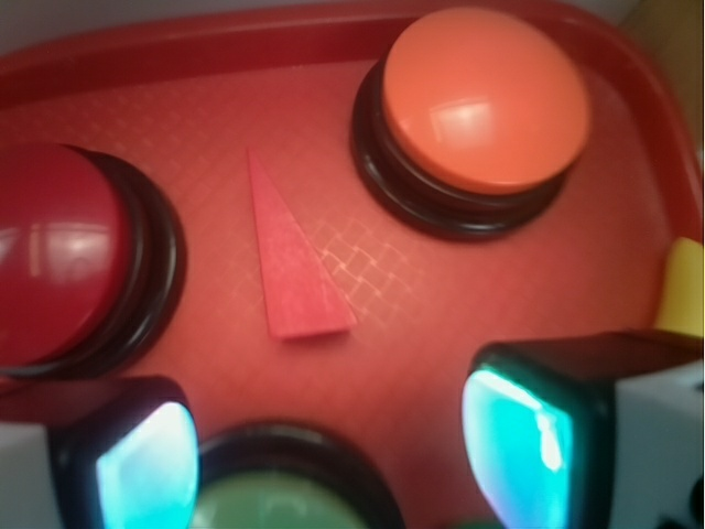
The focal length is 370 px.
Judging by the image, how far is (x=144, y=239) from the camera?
0.115 m

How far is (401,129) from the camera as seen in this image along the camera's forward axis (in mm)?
114

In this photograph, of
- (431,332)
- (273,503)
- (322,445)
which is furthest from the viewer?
(431,332)

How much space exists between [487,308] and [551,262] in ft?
0.110

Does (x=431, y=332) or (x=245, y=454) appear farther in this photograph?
(x=431, y=332)

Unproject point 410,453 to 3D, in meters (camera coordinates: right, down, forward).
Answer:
(0.026, 0.064, 0.124)

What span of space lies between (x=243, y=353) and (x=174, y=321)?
0.092 ft

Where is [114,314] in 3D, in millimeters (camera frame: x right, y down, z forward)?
(-67, 14, 108)

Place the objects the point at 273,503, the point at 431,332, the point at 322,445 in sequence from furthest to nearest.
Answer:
the point at 431,332 > the point at 322,445 > the point at 273,503

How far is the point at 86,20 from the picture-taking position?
137 millimetres

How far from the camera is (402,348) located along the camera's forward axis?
0.431 feet

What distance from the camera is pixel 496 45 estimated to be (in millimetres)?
117

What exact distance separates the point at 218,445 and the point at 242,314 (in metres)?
0.044

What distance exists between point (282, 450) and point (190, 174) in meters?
0.107

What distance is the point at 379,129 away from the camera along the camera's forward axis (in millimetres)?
124

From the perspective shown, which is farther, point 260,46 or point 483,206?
point 260,46

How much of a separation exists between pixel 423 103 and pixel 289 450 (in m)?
0.114

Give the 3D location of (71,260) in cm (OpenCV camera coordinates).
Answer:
(-7.6, -0.3, 10.1)

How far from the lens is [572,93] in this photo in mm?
117

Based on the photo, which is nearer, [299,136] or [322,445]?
[322,445]

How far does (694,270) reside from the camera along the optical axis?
0.417ft

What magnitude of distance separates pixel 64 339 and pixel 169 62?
11.7 cm

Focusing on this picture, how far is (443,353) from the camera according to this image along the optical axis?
0.432 feet
